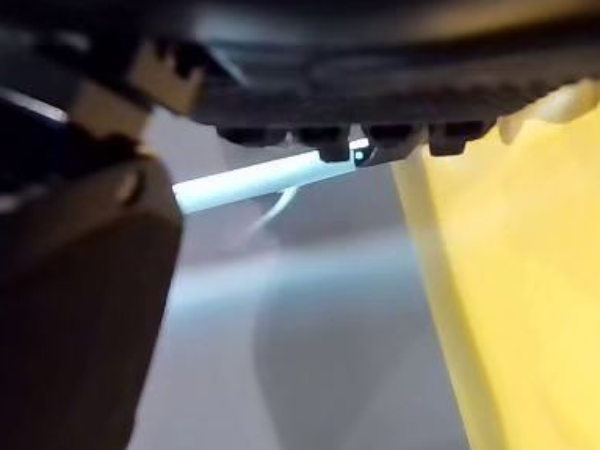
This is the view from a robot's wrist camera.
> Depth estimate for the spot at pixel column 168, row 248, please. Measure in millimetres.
72 millimetres
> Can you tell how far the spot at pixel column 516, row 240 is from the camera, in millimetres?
229 millimetres
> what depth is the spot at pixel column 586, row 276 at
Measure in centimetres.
18.3 centimetres
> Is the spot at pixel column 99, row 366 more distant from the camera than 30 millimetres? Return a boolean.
true
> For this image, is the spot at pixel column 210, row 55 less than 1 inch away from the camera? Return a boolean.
false
